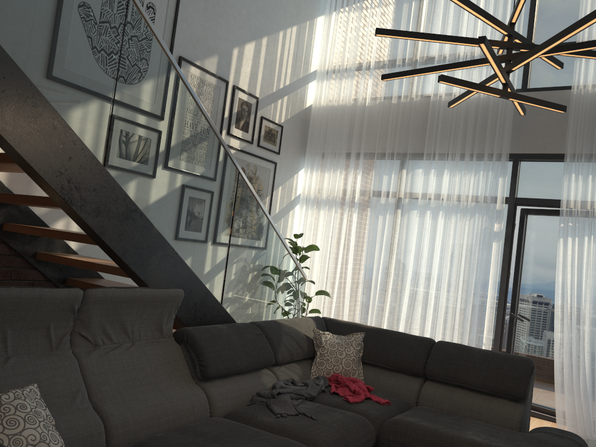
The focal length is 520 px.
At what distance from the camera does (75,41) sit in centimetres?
242

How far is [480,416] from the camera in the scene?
127 inches

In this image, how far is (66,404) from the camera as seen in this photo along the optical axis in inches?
84.2

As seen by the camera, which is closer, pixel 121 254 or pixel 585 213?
pixel 121 254

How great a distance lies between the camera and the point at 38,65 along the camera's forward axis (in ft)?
7.49

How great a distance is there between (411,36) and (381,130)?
364 centimetres

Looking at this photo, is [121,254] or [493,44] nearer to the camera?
[493,44]

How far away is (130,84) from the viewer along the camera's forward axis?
8.85ft

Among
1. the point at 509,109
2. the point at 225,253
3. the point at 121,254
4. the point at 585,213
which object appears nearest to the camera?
the point at 121,254

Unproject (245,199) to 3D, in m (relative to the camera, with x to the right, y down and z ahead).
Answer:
(-0.36, -0.17, 3.58)

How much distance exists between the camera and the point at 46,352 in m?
2.25

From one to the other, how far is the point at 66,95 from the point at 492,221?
399 cm

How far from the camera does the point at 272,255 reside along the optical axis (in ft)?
12.8

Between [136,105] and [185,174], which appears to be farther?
[185,174]

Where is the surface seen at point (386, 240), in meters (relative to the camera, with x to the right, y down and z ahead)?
(0.95, 0.18, 5.54)

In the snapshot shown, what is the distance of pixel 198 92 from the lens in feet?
15.4

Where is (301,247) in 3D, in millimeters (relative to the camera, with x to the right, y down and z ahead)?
(36, 271, 5787)

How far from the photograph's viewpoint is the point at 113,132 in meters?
2.64

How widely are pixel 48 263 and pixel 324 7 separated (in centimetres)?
450

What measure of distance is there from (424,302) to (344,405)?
7.85 feet

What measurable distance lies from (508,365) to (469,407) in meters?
0.37

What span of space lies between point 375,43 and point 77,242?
12.6 feet

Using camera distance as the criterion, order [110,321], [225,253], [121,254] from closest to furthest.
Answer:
[110,321] → [121,254] → [225,253]
